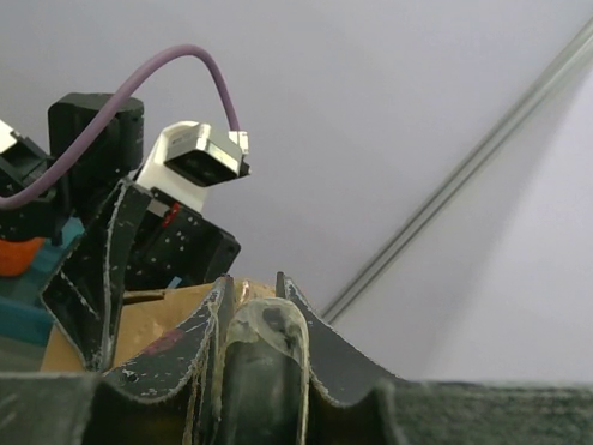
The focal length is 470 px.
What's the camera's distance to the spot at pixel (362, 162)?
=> 88.7 cm
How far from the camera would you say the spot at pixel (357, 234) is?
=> 98.0 cm
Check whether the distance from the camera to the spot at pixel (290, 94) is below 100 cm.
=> Yes
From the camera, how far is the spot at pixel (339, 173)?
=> 88.7 cm
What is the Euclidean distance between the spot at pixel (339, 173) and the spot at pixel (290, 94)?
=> 18.6 cm
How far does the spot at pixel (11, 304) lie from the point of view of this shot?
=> 56.7 cm
